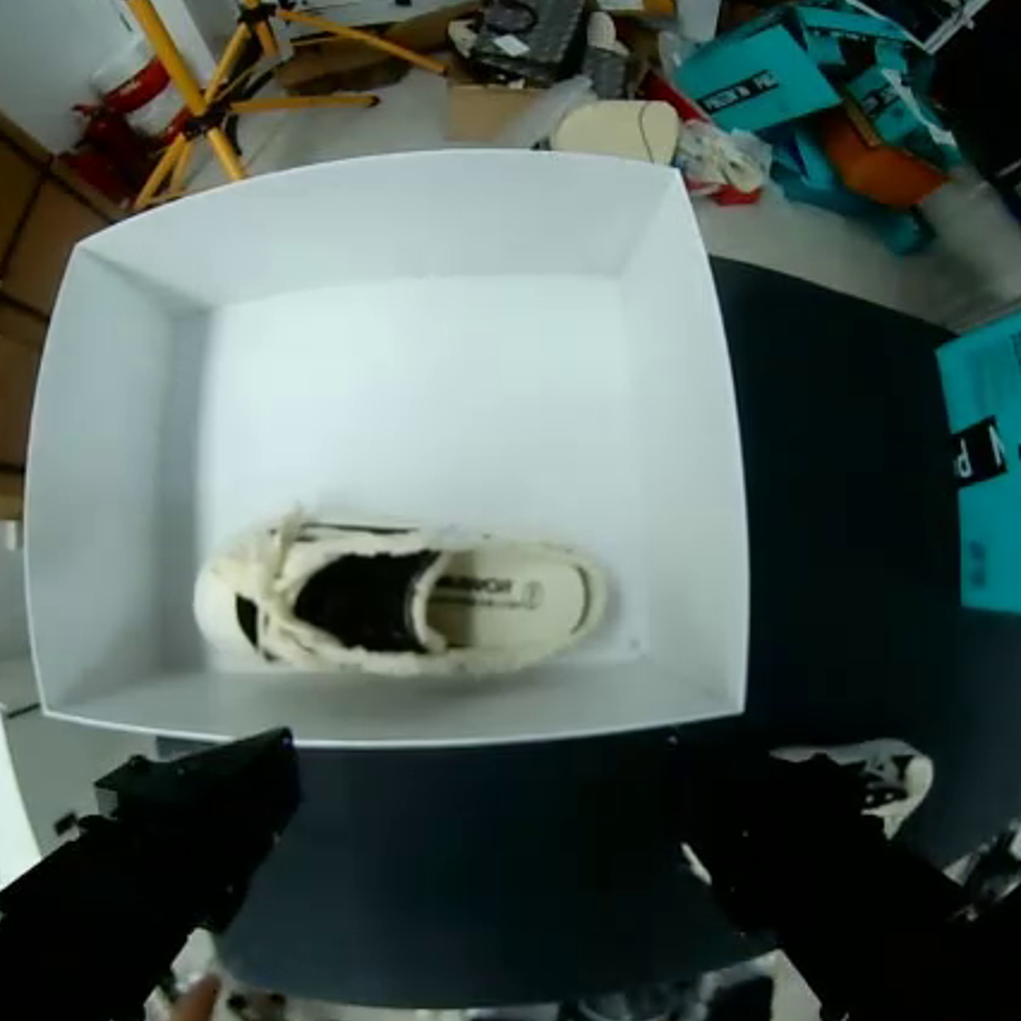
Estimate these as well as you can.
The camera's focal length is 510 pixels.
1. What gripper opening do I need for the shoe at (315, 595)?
0.074 meters
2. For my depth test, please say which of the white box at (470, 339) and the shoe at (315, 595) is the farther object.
the white box
